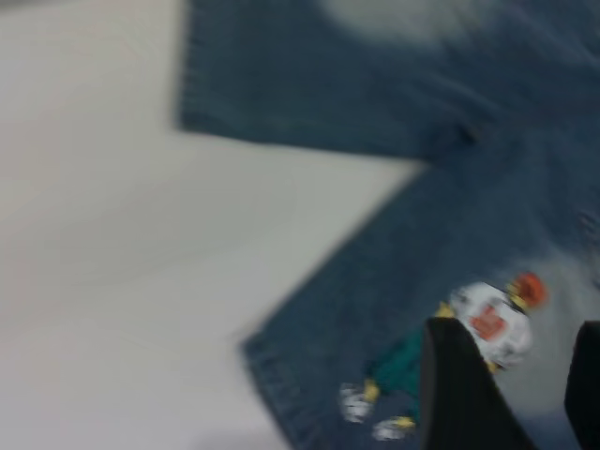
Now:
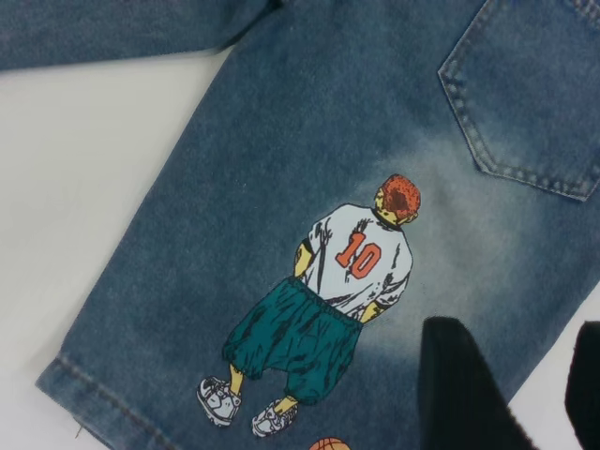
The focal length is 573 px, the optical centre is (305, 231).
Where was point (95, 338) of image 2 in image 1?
[283, 329]
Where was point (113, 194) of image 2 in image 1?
[319, 236]
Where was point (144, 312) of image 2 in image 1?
[320, 321]
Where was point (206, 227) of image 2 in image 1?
[377, 274]
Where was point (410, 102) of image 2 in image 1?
[551, 224]
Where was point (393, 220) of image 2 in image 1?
[520, 305]
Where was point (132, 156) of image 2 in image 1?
[338, 214]
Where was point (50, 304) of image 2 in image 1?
[259, 297]
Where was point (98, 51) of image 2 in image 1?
[334, 143]
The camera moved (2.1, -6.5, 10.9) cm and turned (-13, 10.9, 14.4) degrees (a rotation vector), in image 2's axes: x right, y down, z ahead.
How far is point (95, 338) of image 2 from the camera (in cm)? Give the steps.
Match in image 1: (283, 329)
Lens distortion: small
Corrected for the turn = (283, 329) rotated by (13, -10.9, -14.4) degrees = (183, 216)
Shift in y = 216 - 338 = -122 px
Pixels from centre = 216 - 231 = -15 px
Depth = (focal length * move down - pixels from centre * move ahead) / shift = (573 * (-6.5) - (-15) * 10.9) / (-122) = (-3724.5 - (-163.5)) / (-122) = -3561 / (-122) = 29.2 cm
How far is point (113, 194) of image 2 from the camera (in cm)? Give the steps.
Match in image 1: (319, 236)
Lens distortion: small
Corrected for the turn = (319, 236) rotated by (13, -10.9, -14.4) degrees = (193, 114)
Shift in x = 193 - 113 = 80 px
Pixels from centre = 193 - 305 = -112 px
Depth = (focal length * move right - pixels from centre * move ahead) / shift = (573 * 2.1 - (-112) * 10.9) / 80 = (1203.3 - (-1220.8)) / 80 = 2424.1 / 80 = 30.3 cm
